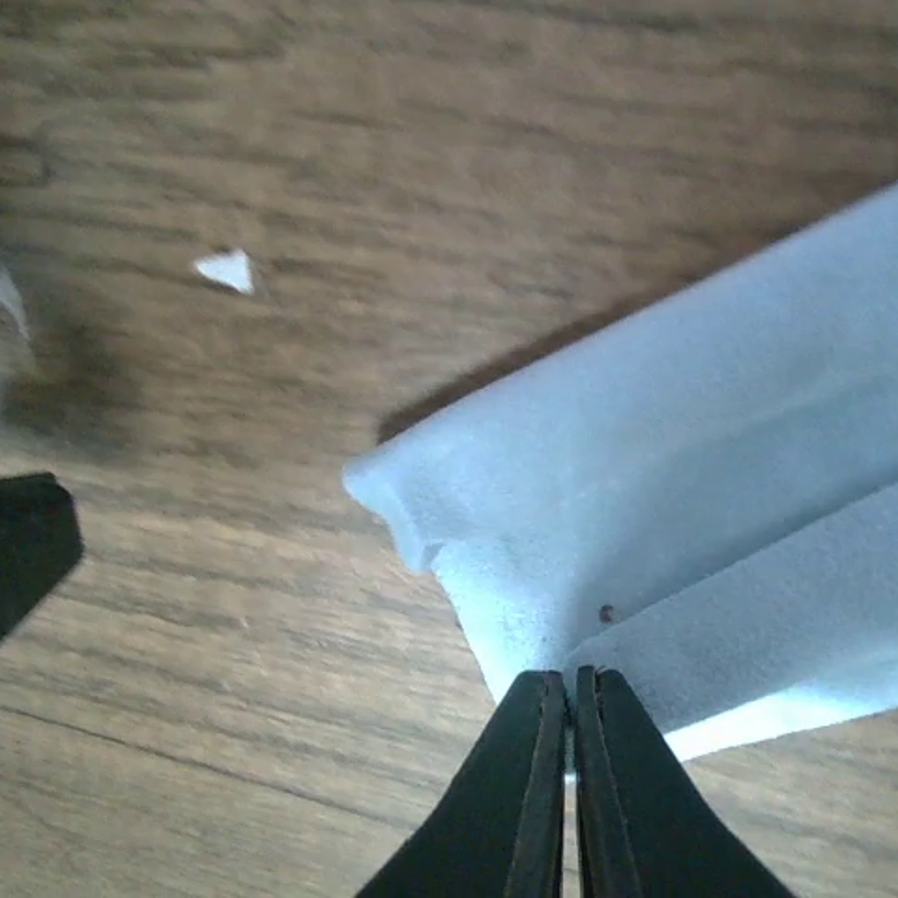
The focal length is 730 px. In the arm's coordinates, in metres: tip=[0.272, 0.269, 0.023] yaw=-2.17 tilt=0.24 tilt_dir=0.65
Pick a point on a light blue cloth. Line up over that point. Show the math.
Light blue cloth: pixel (848, 477)
Spot straight below the gripper: (567, 712)
Offset right in the image ≈ 0.031 m
Offset up in the image ≈ 0.032 m
Image right, in the arm's axes = (cos(yaw), sin(yaw)) = (cos(-2.17), sin(-2.17)) = (-0.564, -0.826)
Image up, in the arm's axes = (-sin(yaw), cos(yaw)) = (0.826, -0.564)
Move = offset right · image right + offset up · image up = 0.031 · (-0.564, -0.826) + 0.032 · (0.826, -0.564) = (0.009, -0.044) m
Goal = tip + move = (0.272, 0.269) + (0.009, -0.044) = (0.281, 0.225) m
Length of the move = √(0.009² + (-0.044)²) = 0.045 m
Already lined up (within 0.02 m)? 0.045 ≥ 0.02, so no
